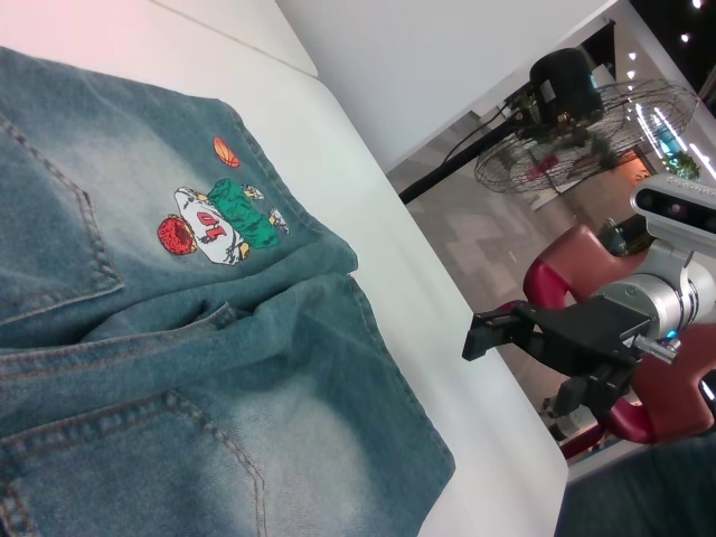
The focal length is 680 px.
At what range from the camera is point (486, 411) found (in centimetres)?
66.2

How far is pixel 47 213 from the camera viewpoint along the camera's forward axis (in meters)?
0.311

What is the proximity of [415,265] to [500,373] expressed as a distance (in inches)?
6.29

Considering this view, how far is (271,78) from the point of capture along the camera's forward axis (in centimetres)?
71.8

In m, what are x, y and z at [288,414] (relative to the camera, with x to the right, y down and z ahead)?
(-0.034, 0.079, 0.378)

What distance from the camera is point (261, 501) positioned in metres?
0.322

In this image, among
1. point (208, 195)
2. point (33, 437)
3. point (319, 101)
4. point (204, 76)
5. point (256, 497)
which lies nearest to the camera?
point (33, 437)

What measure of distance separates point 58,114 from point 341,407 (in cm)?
23.5

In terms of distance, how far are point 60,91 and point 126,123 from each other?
0.047m

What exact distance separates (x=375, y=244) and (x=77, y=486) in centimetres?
46.4

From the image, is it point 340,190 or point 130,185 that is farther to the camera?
point 340,190

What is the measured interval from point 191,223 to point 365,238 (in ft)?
0.914

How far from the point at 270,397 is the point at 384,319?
0.227 metres

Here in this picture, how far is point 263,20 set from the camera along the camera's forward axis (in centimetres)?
82.1

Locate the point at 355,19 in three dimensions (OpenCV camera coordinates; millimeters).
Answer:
(7, -327, 890)

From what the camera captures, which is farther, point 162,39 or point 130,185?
point 162,39

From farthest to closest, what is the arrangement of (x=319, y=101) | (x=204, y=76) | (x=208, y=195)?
(x=319, y=101), (x=204, y=76), (x=208, y=195)

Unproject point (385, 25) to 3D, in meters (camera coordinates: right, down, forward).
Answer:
(0.045, -0.316, 0.878)

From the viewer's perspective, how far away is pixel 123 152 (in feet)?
1.297

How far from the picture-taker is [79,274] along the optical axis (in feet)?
0.984

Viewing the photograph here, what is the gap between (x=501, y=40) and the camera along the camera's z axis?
0.841 metres

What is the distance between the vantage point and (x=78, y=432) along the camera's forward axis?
0.841 ft
